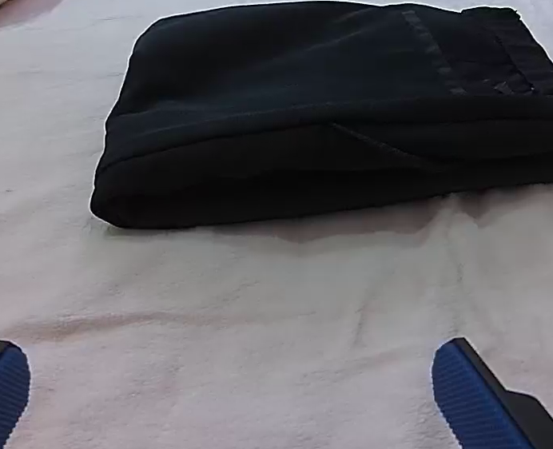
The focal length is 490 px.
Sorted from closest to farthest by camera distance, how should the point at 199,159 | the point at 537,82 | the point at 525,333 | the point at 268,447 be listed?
the point at 268,447 < the point at 525,333 < the point at 199,159 < the point at 537,82

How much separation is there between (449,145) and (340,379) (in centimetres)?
13.5

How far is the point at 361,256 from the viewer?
213 mm

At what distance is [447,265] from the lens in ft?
0.688

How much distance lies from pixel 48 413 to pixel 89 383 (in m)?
0.018

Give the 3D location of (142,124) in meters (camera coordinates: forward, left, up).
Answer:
(0.235, 0.066, 0.050)

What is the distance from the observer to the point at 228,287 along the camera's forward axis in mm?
194

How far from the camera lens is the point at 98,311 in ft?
0.575

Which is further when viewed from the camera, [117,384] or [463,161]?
[463,161]

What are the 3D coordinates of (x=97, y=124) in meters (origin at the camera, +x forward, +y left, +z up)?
(0.311, 0.120, 0.068)

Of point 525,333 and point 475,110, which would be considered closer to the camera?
point 525,333

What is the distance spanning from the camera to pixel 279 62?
1.034 feet

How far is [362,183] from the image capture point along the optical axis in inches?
9.24

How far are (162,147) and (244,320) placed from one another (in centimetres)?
8.6

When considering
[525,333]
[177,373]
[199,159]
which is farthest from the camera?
[199,159]

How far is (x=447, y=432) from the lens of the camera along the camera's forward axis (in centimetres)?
14.0

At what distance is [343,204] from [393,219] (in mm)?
26

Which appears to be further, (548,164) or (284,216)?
(548,164)

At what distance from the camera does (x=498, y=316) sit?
184 mm

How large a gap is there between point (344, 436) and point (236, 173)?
0.122 m

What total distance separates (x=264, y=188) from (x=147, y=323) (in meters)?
0.085

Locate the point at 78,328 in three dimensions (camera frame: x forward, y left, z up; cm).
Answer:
(16.7, 7.2, -3.9)

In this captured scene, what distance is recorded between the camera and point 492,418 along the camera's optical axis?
0.084m
